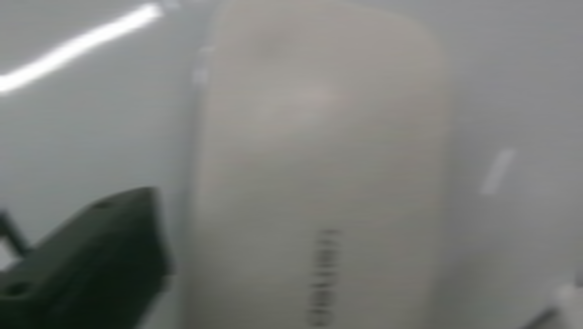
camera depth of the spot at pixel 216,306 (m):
0.113
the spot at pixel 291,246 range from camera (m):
0.116
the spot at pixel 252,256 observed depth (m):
0.114
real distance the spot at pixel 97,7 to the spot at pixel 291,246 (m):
0.077
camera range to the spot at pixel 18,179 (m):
0.118
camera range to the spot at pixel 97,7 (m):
0.122
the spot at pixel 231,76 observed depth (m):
0.118
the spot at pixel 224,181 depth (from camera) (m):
0.114
